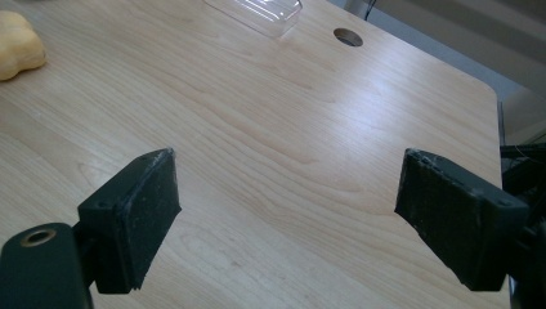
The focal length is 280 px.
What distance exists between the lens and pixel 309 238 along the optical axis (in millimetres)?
244

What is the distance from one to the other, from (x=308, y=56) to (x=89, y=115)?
0.30 m

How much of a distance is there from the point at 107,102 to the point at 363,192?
28.0 cm

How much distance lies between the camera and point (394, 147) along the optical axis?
338 mm

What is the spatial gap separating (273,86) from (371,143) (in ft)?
0.46

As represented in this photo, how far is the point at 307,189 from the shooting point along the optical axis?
0.28 meters

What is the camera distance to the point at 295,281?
8.66 inches

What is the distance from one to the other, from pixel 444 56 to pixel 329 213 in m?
1.69

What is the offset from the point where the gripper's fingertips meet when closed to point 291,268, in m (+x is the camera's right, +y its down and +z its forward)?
(0.007, 0.086, 0.113)

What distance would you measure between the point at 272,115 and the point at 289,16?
22.9 centimetres

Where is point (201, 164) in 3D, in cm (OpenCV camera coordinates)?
(-6.8, 1.0, 26.7)

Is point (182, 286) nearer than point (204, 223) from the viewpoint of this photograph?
Yes

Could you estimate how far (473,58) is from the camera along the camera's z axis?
1.50m

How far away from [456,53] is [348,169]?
1.64m

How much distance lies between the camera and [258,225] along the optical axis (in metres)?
0.24

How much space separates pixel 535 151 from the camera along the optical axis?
1206mm

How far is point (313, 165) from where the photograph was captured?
0.968ft

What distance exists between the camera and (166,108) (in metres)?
0.30

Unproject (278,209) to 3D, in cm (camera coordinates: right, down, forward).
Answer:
(0.6, 5.0, 25.5)

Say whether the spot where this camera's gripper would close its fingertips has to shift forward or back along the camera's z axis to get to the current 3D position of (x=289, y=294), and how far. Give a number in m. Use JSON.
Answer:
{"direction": "forward", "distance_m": 0.101}

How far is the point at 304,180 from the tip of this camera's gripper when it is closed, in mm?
171

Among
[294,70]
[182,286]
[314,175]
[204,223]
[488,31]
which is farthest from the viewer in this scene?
[488,31]

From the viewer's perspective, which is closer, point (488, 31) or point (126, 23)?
point (126, 23)

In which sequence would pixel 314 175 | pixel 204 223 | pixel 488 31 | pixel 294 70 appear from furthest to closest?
pixel 488 31 → pixel 294 70 → pixel 314 175 → pixel 204 223

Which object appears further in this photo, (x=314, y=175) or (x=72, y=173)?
(x=314, y=175)

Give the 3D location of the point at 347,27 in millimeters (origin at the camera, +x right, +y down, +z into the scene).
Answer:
(134, -228, 503)

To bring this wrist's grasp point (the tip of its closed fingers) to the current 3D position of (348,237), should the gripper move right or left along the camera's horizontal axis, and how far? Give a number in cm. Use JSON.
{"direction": "right", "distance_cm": 6.0}
